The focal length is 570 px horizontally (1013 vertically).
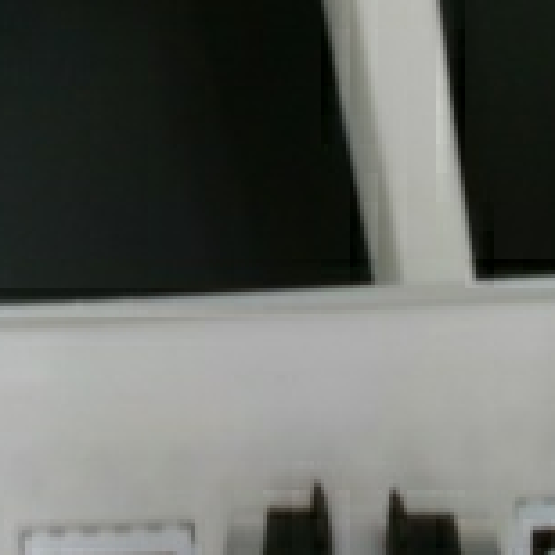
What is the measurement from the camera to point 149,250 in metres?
0.167

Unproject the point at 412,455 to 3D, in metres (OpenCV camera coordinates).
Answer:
(0.027, 0.020, 0.112)

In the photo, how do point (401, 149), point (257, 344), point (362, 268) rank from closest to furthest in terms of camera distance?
point (257, 344) → point (401, 149) → point (362, 268)

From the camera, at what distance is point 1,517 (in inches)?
4.58

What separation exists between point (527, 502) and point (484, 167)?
3.62 inches

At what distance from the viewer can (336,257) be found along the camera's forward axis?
0.182 metres

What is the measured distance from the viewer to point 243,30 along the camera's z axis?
16.1cm

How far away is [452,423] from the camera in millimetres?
111

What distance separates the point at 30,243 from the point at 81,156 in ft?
0.062

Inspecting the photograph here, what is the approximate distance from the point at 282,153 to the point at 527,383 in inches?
3.32

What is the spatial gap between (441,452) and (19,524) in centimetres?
8.3

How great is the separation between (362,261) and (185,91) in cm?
6.4

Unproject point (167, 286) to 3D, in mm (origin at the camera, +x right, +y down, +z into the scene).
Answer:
(-32, 1, 171)

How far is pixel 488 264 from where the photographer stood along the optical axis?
197 millimetres

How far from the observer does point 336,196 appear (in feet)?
0.584

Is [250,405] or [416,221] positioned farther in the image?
[416,221]

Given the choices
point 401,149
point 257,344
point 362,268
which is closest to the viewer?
point 257,344

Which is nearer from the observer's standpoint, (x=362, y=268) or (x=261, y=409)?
(x=261, y=409)

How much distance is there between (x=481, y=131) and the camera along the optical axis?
18.6 centimetres

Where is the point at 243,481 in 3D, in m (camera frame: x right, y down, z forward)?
(-0.007, 0.023, 0.114)

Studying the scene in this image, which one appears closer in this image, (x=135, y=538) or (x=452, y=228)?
(x=135, y=538)

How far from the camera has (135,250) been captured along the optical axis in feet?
0.545

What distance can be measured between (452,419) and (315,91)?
3.10 inches
